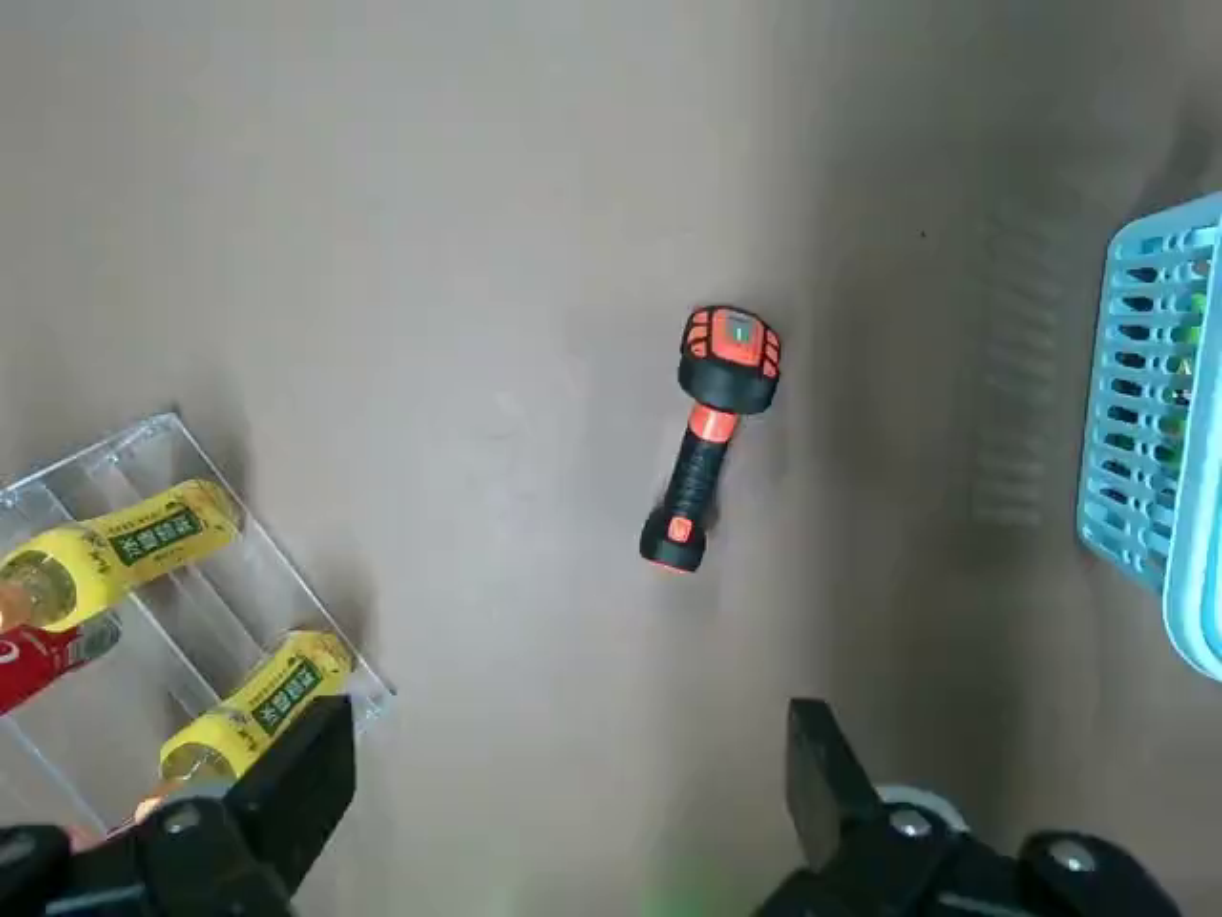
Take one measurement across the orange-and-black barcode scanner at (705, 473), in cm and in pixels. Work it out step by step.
True size ≈ 19.7 cm
Edges: (686, 569), (740, 310)
Size in pixels = sqrt((740 - 686)^2 + (569 - 310)^2) = 265 px
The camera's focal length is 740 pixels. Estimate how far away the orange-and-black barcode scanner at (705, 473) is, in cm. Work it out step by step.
Depth = focal length * true size / size in pixels = 740 * 19.7 / 265 = 55.0 cm
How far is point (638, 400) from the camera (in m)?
0.59
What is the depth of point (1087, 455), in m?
0.57
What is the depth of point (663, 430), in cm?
59.8
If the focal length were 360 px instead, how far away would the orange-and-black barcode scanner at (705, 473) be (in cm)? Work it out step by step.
Depth = focal length * true size / size in pixels = 360 * 19.7 / 265 = 26.8 cm
